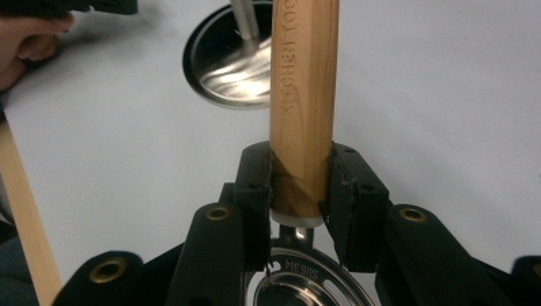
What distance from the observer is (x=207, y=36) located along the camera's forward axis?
307mm

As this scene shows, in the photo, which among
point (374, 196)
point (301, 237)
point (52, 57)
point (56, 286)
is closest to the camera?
point (374, 196)

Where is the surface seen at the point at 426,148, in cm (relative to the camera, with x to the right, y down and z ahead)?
(12.1, -0.3, 23.0)

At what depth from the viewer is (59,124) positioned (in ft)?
0.956

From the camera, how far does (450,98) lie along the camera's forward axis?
246 millimetres

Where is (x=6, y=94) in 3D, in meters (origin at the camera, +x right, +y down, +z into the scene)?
(-0.290, -0.064, 0.320)

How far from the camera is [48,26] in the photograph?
0.273 m

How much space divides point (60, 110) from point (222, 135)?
0.179 meters

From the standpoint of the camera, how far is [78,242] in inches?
9.24

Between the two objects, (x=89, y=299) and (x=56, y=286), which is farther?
(x=56, y=286)

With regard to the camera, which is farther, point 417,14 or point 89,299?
point 417,14

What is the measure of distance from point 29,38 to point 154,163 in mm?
187

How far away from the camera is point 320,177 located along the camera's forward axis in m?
0.097

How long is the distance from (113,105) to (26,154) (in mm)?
94

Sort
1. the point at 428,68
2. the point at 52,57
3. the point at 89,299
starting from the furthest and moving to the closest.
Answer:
the point at 52,57 > the point at 428,68 > the point at 89,299

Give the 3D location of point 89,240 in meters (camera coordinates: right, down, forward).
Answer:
(-0.146, 0.070, 0.234)

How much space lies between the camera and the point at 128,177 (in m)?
0.254

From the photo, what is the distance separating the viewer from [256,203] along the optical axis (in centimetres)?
7.6

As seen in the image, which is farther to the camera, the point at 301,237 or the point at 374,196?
the point at 301,237

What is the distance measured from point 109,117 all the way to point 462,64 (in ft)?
1.079

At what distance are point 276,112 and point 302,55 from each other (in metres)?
0.020

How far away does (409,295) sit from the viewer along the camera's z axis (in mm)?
60

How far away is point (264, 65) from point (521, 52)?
8.81 inches
